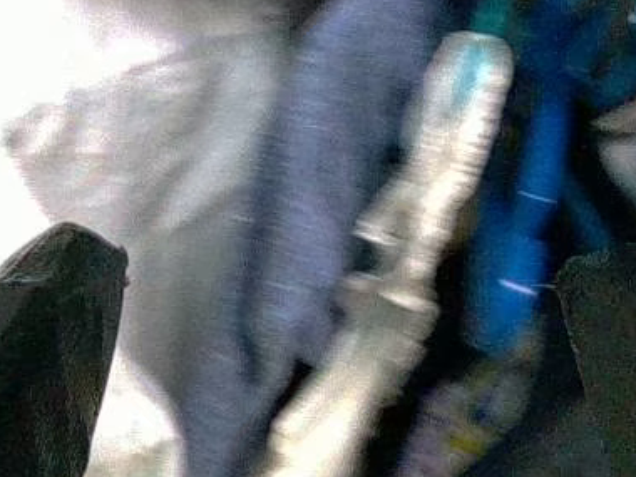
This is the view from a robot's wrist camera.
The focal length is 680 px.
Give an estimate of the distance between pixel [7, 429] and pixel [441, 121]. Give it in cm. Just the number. 18
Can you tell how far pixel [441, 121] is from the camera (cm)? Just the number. 21
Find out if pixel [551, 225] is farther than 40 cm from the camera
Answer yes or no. No
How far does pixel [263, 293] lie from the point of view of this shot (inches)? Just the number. 9
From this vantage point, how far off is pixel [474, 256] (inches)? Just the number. 9
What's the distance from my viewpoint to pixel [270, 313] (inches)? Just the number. 10
